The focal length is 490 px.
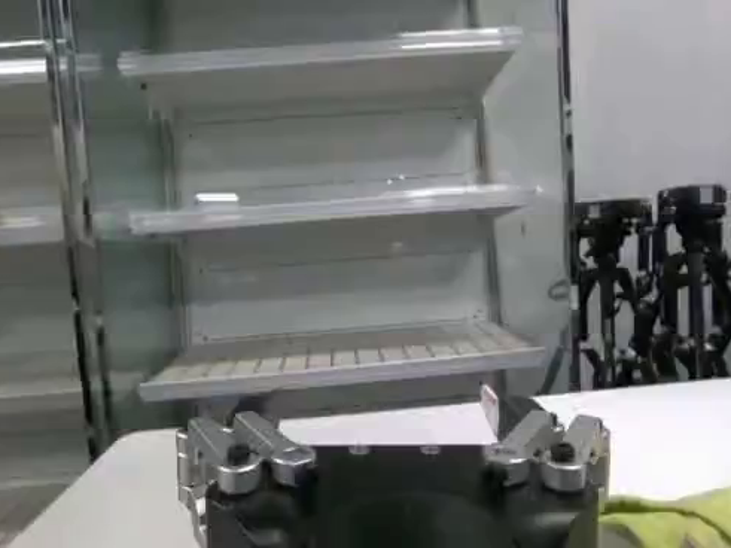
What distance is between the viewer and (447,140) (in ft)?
4.845

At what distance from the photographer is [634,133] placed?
1707 mm

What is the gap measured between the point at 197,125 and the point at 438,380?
1.011 metres

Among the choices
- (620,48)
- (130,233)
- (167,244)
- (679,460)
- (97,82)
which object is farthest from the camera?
(620,48)

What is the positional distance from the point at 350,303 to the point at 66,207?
0.770 m

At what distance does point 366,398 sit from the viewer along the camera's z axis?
1418 mm

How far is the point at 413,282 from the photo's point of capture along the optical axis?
1454mm

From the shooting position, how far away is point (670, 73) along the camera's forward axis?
1.712 m

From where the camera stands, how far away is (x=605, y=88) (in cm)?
168.7

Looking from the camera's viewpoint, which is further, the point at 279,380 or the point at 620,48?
the point at 620,48

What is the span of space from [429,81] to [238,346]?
0.859 meters

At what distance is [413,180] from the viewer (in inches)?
58.01

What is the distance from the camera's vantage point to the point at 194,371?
1.124 m

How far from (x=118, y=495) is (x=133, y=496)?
1.7 centimetres

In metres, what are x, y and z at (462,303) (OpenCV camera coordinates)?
(0.288, 0.087, 1.471)

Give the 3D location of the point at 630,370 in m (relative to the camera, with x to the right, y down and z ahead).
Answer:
(0.636, 0.230, 1.182)

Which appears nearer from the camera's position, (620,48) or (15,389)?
(15,389)

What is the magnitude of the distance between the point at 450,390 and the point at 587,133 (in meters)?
0.992

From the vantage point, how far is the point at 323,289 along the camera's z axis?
4.690 feet

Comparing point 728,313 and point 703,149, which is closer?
point 728,313

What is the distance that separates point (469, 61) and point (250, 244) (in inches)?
29.35

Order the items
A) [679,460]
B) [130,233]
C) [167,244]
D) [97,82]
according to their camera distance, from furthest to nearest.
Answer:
[167,244] > [130,233] > [97,82] > [679,460]

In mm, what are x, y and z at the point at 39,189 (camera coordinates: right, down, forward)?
(-923, -238, 1367)
